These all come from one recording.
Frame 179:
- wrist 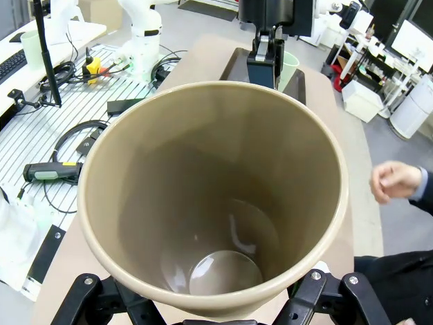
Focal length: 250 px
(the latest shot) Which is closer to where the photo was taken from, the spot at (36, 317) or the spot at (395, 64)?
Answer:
The spot at (36, 317).
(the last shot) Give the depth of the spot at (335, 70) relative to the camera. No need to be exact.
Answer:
10 feet.
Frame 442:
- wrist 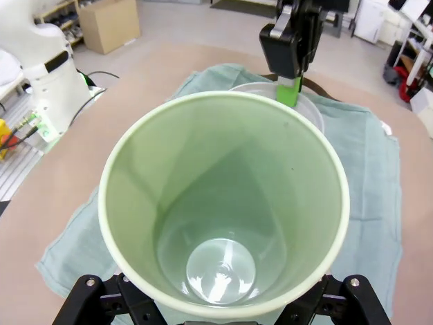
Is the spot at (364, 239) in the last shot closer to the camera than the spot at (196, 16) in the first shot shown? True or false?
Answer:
True.
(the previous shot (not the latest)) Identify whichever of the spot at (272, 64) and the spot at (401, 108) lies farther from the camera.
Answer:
The spot at (401, 108).
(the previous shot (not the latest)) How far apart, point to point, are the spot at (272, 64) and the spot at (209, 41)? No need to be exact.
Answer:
3 feet.
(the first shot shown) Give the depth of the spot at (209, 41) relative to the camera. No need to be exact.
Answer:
3 feet.
